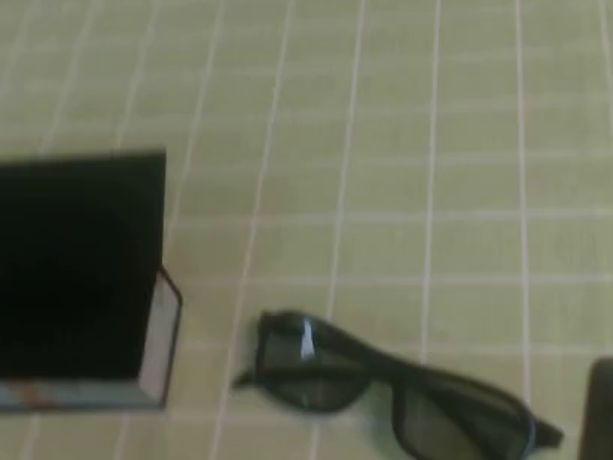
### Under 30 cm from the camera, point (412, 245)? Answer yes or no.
no

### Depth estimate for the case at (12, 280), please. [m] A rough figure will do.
0.46

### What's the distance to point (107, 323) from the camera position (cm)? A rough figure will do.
43

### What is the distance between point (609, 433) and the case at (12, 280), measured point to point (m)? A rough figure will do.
0.40

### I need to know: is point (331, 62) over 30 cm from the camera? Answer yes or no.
yes

